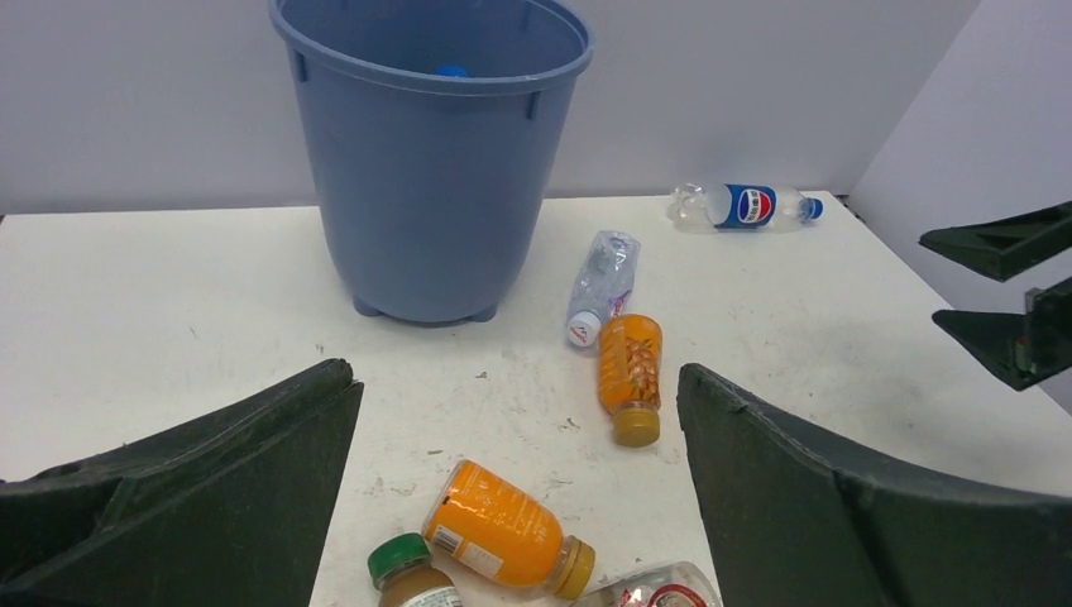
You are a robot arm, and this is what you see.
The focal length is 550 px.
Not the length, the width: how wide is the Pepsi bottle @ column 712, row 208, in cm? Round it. 6 cm
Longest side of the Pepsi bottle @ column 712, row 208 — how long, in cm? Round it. 22 cm
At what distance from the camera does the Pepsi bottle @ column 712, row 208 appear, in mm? 747 mm
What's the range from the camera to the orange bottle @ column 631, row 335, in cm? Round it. 51 cm
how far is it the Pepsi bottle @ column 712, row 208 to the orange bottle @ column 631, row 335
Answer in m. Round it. 0.33 m
